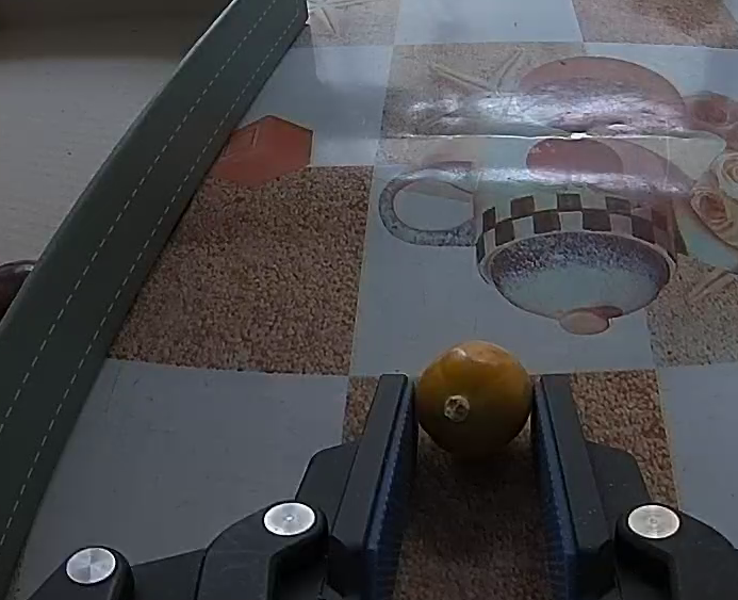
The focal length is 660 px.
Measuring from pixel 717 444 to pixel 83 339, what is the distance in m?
0.135

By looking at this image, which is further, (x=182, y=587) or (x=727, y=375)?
(x=727, y=375)

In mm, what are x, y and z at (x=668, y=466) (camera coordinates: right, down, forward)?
(58, 34, 118)

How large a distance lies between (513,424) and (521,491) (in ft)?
0.053

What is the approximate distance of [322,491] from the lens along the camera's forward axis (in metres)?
0.093

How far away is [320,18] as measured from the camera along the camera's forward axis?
23.1cm

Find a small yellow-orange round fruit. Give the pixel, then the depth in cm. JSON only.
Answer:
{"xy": [474, 400], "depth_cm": 11.2}

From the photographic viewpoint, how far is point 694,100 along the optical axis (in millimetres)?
181

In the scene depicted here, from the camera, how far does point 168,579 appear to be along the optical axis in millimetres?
79

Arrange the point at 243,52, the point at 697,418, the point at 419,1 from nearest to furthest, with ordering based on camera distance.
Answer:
the point at 697,418 < the point at 243,52 < the point at 419,1

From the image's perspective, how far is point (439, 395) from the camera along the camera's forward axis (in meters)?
0.115

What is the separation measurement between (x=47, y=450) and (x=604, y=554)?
0.111 meters

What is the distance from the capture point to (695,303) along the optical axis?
0.456 feet

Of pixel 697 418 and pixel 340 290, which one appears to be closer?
pixel 697 418

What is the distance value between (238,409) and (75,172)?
10.3 cm

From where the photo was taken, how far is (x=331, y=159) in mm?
181

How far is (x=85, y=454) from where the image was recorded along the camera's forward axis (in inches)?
5.29

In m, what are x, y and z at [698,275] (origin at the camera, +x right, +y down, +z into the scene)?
(0.078, -0.005, 0.143)
